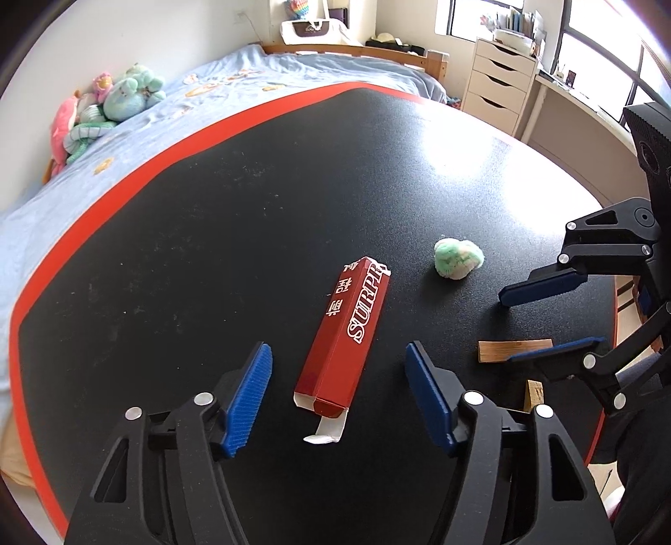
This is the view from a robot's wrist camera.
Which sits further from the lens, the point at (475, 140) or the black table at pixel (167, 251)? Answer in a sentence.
Of the two, the black table at pixel (167, 251) and the point at (475, 140), the farther is the point at (475, 140).

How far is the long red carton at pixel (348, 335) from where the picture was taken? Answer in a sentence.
The distance from the camera to the long red carton at pixel (348, 335) comes out to 4.5in.

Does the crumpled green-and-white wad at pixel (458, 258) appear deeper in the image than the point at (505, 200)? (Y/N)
N

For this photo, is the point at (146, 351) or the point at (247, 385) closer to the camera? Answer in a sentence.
When the point at (146, 351) and the point at (247, 385) are compared by distance to the camera, the closer is the point at (247, 385).

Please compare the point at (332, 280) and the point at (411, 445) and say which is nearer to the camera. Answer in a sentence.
Between the point at (332, 280) and the point at (411, 445), the lens is nearest to the point at (411, 445).

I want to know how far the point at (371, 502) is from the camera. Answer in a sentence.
Relative to the camera, the point at (371, 502) sits at a depth of 3.3in.

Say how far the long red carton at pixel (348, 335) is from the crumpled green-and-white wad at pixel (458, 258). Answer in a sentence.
The long red carton at pixel (348, 335) and the crumpled green-and-white wad at pixel (458, 258) are 3.0in apart.

